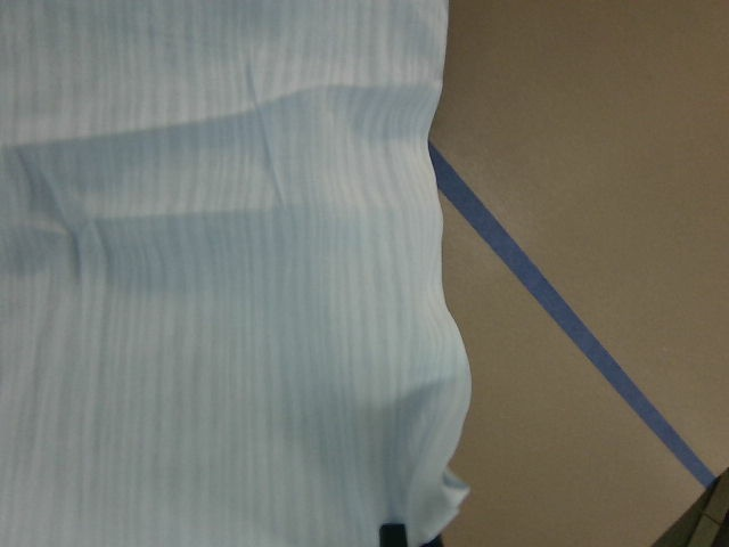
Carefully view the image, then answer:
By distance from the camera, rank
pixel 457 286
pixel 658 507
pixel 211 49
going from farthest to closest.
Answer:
pixel 658 507
pixel 457 286
pixel 211 49

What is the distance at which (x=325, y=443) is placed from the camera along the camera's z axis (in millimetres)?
190

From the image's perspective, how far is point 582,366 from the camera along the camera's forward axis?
0.263 metres

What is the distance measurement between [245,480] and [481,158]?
155mm

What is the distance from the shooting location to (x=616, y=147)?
0.237m

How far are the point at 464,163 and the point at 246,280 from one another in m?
0.100

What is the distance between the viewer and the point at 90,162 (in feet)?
0.576

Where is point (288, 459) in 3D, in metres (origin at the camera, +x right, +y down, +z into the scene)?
(-0.028, 0.068, 0.191)

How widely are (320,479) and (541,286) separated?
13.2 cm

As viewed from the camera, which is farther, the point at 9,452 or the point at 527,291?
the point at 527,291

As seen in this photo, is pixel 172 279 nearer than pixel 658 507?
Yes

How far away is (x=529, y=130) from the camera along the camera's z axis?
221mm

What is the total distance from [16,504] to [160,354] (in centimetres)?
6.8

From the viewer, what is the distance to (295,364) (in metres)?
0.194

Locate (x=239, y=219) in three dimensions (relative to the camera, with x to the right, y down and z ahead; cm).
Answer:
(-4.5, -1.9, 18.7)

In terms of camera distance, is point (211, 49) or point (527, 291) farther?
point (527, 291)

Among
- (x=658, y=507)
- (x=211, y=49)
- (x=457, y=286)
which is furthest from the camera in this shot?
(x=658, y=507)

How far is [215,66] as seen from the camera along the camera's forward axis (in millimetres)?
181

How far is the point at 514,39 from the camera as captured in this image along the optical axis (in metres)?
0.208

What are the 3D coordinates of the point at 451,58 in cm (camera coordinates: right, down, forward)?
(3.3, -8.2, 20.3)

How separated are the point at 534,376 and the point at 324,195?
141 millimetres

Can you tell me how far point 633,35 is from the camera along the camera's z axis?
223 mm

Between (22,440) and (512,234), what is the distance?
0.673 feet
